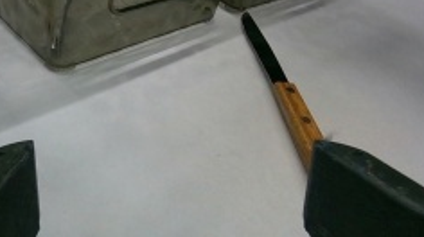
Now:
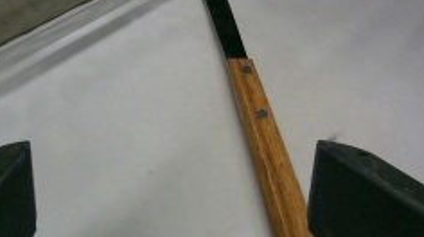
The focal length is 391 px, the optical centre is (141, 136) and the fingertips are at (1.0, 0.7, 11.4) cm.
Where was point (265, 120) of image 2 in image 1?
[309, 124]
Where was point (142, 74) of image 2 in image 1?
[206, 88]
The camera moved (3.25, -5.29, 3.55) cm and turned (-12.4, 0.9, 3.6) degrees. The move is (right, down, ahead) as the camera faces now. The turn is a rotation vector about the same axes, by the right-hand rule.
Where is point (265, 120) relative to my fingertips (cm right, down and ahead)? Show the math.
Match in image 1: (309, 124)
Lens distortion: small
Without the rotation = (309, 124) rotated by (12.4, -0.9, -3.6) degrees = (303, 27)
Disparity in y = 27 − 120 = -93 px
Pixels from centre = 27 − 136 = -109 px
Depth = (focal length × move down − pixels from centre × move ahead) / disparity = (391 × (-5.29) − (-109) × 3.55) / (-93) = (-2068.39 − (-386.95)) / (-93) = -1681.44 / (-93) = 18.1 cm
Right of the camera = (x − centre x) × depth / focal length = (265 − 141) × 18.1 / 391 = 5.7 cm
Down from the camera = (y − centre y) × depth / focal length = (120 − 136) × 18.1 / 391 = -0.7 cm
Offset = (right, down, depth) − fingertips = (5.7, -0.7, 18.1) − (1.0, 0.7, 11.4) = (4.7, -1.4, 6.7) cm
Between the fingers? no
